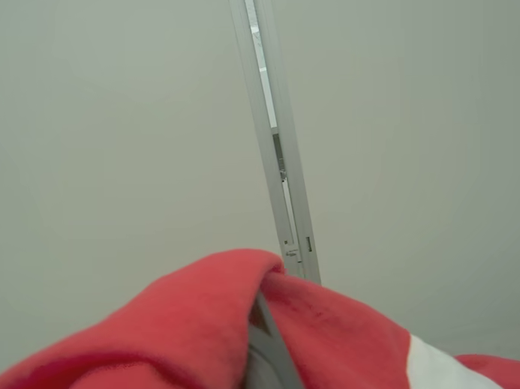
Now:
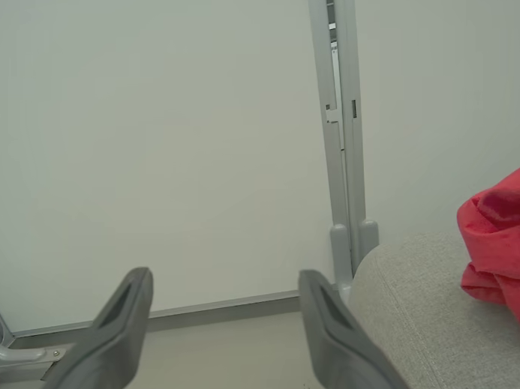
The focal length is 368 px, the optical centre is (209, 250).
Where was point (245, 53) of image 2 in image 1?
[211, 196]
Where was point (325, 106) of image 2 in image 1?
[283, 242]
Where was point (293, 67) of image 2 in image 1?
[253, 207]
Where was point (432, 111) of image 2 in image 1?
[377, 241]
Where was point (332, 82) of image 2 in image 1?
[288, 219]
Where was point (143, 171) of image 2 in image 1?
[118, 298]
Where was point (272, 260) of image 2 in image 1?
hidden
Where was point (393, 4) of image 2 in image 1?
[332, 158]
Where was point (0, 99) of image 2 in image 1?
out of view
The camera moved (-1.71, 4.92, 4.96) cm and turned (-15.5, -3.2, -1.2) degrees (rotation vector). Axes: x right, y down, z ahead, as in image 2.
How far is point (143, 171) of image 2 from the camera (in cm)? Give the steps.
Same point in image 1: (118, 298)
Lens distortion: small
Without the rotation = (118, 298) rotated by (15.5, 3.2, 1.2) degrees = (140, 196)
Parallax in y = 196 - 171 = 25 px
Pixels from centre = 196 - 250 = -54 px
Depth = (focal length * move down - pixels from centre * move ahead) / parallax = (368 * 4.92 - (-54) * 4.96) / 25 = (1810.56 - (-267.84)) / 25 = 2078.4 / 25 = 83.1 cm
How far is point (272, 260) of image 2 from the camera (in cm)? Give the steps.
Same point in image 1: hidden, so can't triangulate
Depth by eye ~ 89.0 cm
